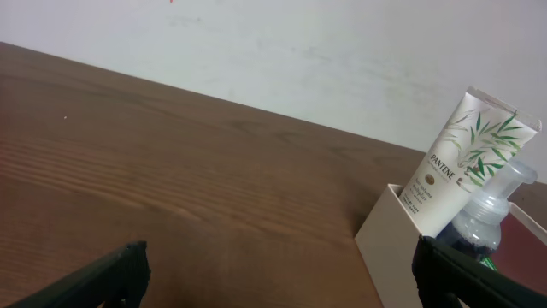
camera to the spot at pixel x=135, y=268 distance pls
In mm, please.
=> 87 millimetres.
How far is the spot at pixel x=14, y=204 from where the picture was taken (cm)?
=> 26.8 centimetres.
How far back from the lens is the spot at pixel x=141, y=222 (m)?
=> 0.290 metres.
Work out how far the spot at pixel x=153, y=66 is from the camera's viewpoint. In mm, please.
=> 568 millimetres.
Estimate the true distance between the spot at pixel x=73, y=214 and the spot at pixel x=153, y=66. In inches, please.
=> 15.1 inches.
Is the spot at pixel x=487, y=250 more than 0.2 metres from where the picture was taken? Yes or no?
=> Yes.
